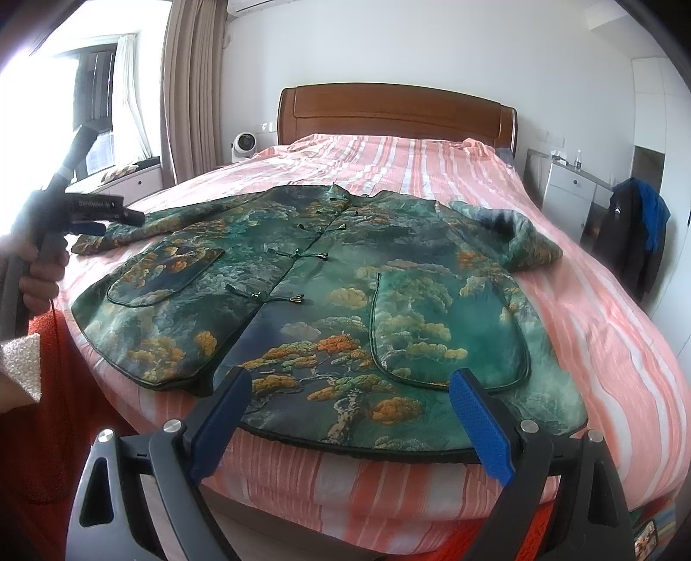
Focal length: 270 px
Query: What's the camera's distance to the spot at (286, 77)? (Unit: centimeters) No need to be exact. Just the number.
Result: 167
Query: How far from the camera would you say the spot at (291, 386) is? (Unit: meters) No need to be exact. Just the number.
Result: 0.17
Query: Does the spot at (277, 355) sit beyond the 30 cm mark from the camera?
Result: no
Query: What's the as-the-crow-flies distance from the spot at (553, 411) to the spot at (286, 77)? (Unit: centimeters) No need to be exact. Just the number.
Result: 259
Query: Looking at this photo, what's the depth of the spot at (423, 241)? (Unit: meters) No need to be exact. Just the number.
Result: 0.34
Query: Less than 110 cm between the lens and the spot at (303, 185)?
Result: yes
